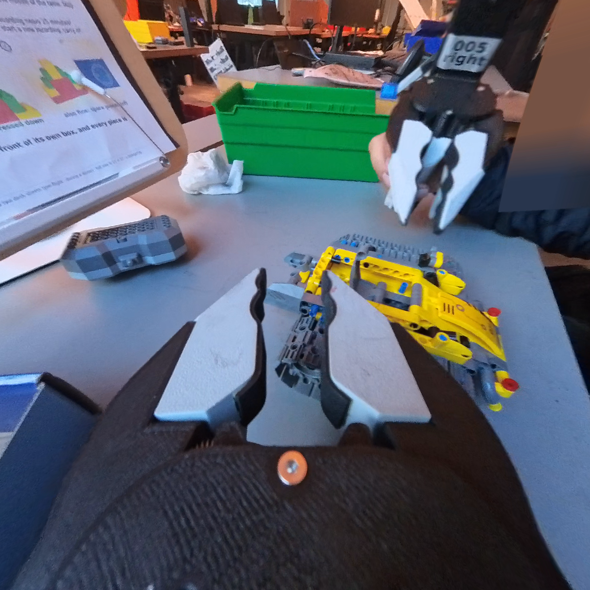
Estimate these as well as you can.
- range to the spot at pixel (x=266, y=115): 36.9 cm
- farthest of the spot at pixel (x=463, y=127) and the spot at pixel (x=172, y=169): The spot at pixel (x=172, y=169)
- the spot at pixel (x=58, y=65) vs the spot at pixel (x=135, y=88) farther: The spot at pixel (x=135, y=88)
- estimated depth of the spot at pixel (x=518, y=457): 16.2 cm
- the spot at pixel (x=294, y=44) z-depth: 88.4 cm
